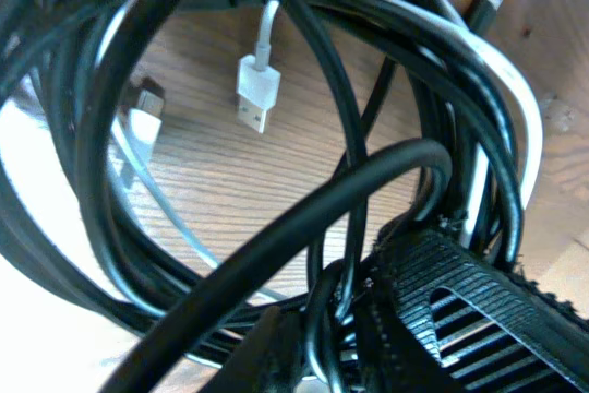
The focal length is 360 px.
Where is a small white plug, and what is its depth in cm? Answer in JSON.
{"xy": [257, 82], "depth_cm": 12.5}
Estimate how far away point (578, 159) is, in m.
0.396
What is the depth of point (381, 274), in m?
0.089
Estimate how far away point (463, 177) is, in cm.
8.9
